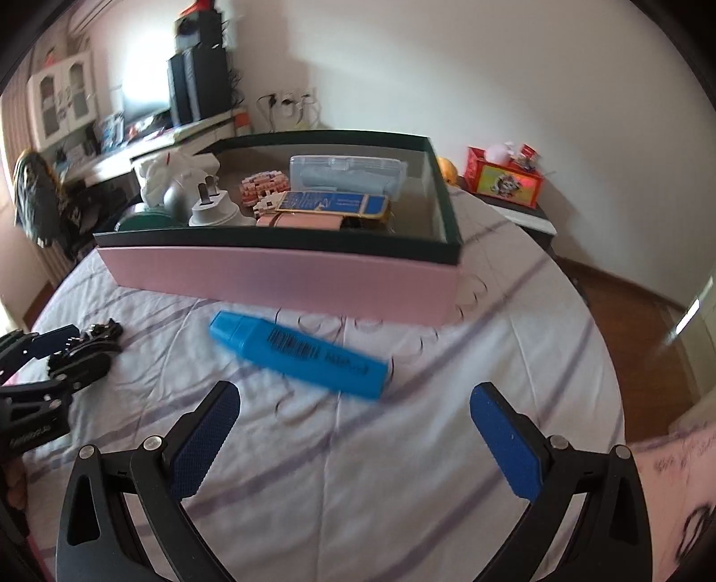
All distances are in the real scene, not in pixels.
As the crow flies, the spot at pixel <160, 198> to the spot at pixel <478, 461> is 268 millimetres.
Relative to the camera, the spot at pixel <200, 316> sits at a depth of 163 millimetres.
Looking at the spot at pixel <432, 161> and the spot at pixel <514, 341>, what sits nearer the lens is the spot at pixel <514, 341>.
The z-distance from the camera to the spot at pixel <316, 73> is 904 millimetres.
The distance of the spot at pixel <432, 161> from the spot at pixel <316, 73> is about 1162 millimetres.
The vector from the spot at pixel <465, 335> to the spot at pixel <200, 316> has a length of 168 millimetres.
